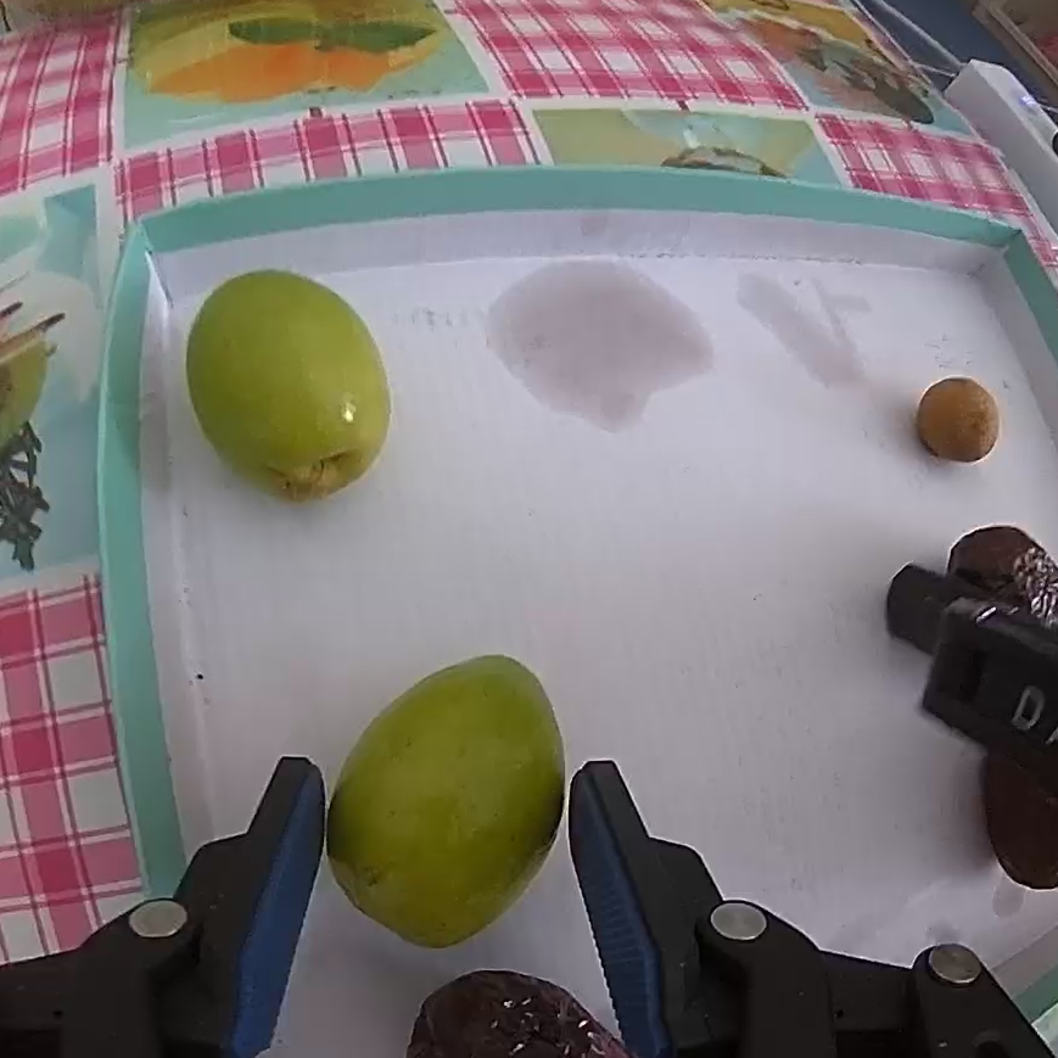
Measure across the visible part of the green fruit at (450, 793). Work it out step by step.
Actual span ≈ 3.5 cm
Opposite edges: (360, 736), (545, 854)
Span in the image = √((545 − 360)² + (854 − 736)²) = 219 px
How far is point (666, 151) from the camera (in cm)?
20.0
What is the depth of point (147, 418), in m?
0.15
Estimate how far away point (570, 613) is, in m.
0.16
